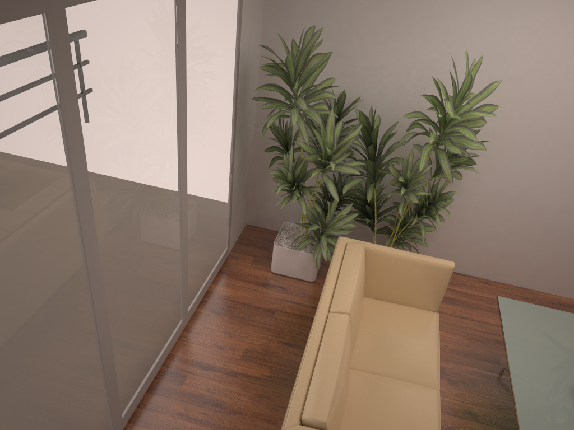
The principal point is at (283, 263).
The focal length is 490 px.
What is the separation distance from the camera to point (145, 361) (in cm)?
319

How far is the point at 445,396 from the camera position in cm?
359

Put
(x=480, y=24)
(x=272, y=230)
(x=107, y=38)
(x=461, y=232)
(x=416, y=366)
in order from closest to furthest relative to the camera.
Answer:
(x=107, y=38), (x=416, y=366), (x=480, y=24), (x=461, y=232), (x=272, y=230)

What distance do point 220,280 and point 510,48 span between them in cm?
293

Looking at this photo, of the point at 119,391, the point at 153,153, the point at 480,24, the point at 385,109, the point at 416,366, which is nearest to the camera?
the point at 153,153

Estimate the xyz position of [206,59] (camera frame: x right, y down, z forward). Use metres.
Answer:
(-0.47, -1.24, 3.00)

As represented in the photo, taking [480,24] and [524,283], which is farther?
[524,283]

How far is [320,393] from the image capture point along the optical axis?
8.01 ft

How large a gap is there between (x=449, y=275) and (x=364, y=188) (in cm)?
137

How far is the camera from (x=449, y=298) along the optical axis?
4.52m

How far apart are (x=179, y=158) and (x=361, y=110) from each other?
1908 mm

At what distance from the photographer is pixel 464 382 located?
372 centimetres

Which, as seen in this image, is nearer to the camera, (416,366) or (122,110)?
(122,110)

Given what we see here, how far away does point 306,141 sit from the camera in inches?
141

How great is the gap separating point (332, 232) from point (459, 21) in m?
1.84

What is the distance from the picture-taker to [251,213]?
5054 mm

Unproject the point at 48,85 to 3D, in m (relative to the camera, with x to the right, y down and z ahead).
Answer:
(-0.80, -0.60, 1.69)

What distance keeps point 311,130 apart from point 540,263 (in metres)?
2.46

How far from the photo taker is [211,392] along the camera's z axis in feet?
11.1

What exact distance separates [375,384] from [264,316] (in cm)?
126

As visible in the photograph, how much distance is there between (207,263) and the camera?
13.3 ft

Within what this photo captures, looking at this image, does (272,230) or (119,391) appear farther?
(272,230)

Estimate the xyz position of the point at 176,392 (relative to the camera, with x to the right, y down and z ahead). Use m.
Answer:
(-0.72, 0.88, 3.36)
